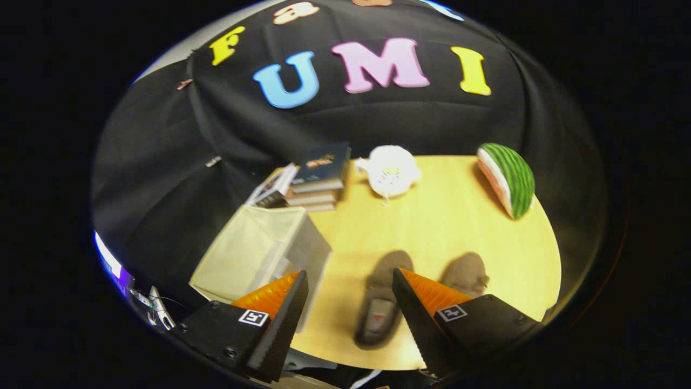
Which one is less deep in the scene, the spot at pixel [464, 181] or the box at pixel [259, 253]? Of the spot at pixel [464, 181] and the box at pixel [259, 253], the lower depth value goes to the box at pixel [259, 253].
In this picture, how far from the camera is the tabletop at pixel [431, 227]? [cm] The estimated depth of the tabletop at pixel [431, 227] from the camera is 39.8 cm.
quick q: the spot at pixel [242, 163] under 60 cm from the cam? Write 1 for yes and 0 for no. 0
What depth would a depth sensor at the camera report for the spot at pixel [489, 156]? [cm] From where the picture was taken, the spot at pixel [489, 156] is about 37.4 cm away.
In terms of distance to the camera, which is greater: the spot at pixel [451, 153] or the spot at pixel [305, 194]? Checking the spot at pixel [451, 153] against the spot at pixel [305, 194], the farther from the camera turns out to be the spot at pixel [451, 153].
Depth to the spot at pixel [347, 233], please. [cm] Relative to the camera, the spot at pixel [347, 233] sits at a depth of 45.3 cm.
